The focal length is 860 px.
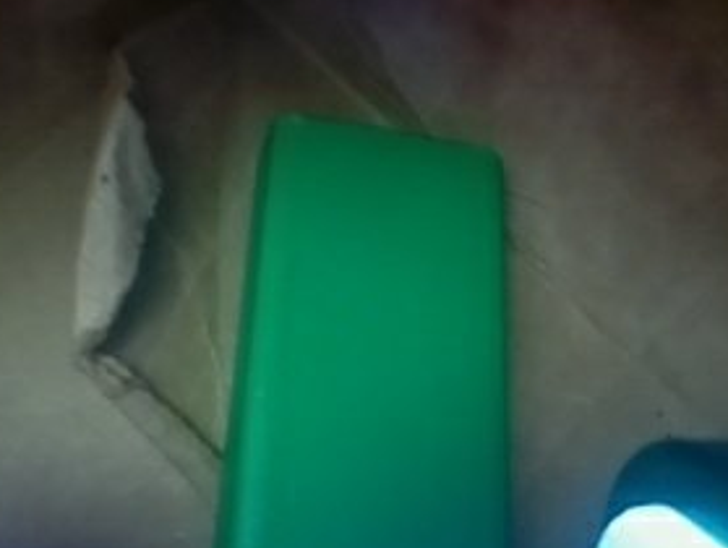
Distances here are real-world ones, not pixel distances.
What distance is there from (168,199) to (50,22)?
3.2cm

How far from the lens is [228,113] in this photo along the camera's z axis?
115 millimetres

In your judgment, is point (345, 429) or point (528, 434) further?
point (528, 434)

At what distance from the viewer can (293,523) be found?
0.287 ft

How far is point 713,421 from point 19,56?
105 mm

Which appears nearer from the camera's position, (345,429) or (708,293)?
(345,429)

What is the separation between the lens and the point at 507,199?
118mm

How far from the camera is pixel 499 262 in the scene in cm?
10.3

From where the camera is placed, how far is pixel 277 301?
0.313ft

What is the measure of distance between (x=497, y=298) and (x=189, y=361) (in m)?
0.04

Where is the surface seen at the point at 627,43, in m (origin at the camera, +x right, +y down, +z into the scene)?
(0.033, -0.029, 0.110)

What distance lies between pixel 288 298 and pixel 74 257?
3.4cm

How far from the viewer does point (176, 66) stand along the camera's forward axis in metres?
0.12

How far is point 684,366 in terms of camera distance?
117 millimetres

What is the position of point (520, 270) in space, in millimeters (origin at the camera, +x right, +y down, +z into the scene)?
(21, 0, 118)

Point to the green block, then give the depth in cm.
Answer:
[366, 405], 9.3 cm

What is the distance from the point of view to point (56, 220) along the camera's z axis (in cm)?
11.2
